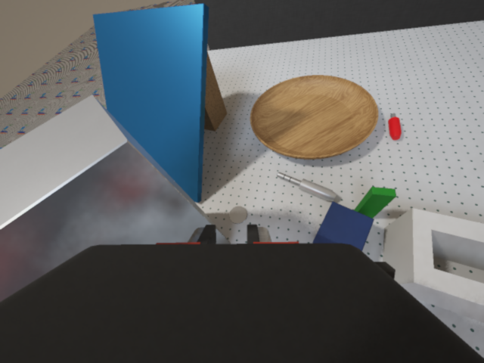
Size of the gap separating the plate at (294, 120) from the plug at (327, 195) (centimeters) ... 2.0 centimetres
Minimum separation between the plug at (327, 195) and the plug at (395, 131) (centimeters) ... 10.3 centimetres
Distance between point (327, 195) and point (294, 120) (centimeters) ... 12.6 centimetres
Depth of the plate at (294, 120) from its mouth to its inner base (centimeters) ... 1.7 centimetres
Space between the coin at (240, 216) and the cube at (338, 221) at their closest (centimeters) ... 7.1 centimetres
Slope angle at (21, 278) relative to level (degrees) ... 90°
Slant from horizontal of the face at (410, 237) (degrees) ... 88°
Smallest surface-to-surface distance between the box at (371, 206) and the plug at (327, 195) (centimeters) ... 2.0 centimetres
